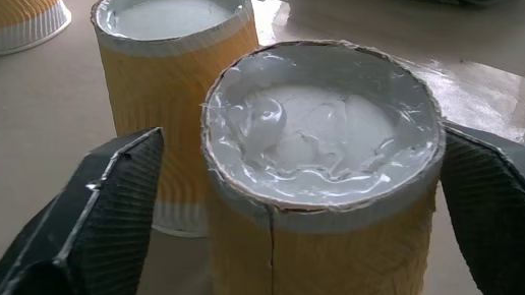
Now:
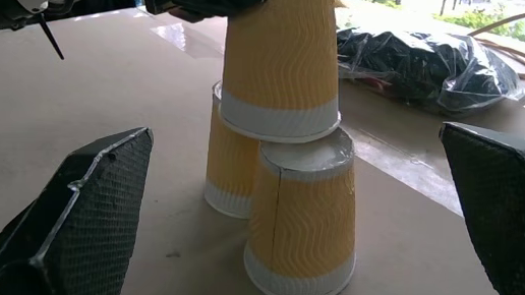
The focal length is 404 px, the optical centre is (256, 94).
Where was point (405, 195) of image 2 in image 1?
hidden
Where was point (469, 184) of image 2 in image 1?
on the gripper
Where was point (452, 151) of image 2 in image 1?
on the gripper
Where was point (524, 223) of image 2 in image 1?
on the gripper
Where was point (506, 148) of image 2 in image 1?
on the gripper
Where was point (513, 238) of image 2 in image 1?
on the gripper
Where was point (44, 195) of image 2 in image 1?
on the gripper
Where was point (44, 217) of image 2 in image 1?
on the gripper
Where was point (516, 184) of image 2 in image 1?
on the gripper
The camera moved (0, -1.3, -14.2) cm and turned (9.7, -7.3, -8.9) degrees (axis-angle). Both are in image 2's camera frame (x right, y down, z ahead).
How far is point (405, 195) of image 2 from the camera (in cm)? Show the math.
Same point in image 1: hidden, so can't triangulate
Depth ≈ 30.2 cm
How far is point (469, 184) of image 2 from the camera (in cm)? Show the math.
Same point in image 1: it moves with the camera, so can't triangulate
Depth ≈ 8.8 cm
